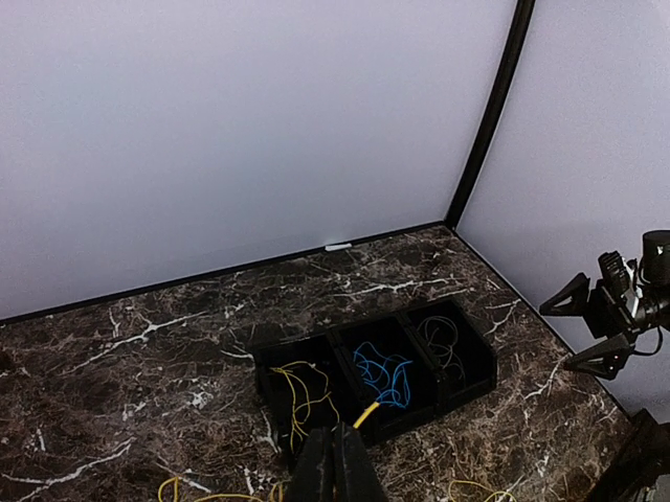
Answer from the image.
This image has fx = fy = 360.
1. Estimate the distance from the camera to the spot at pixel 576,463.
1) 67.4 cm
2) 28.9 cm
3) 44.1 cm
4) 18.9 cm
3
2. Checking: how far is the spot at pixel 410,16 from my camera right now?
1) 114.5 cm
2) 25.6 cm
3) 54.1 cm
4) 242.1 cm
3
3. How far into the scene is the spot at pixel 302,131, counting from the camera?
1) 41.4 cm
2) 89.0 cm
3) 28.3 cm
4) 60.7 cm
4
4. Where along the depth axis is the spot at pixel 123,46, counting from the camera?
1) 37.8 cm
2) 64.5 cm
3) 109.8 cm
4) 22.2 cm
1
